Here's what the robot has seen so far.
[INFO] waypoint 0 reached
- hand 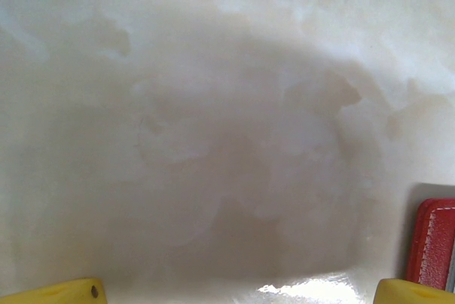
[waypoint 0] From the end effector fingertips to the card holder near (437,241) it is 3 inches.
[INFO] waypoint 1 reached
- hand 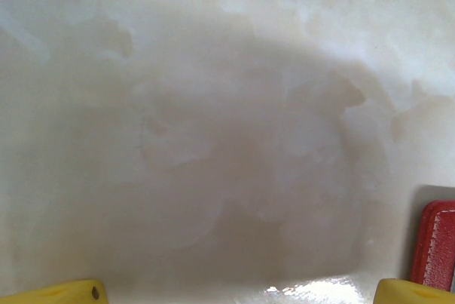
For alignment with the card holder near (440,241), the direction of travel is right.
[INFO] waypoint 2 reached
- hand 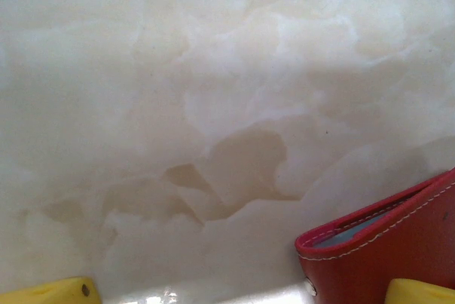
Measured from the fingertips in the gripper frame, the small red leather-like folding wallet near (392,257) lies 2 inches right, 0 inches up and 0 inches forward.
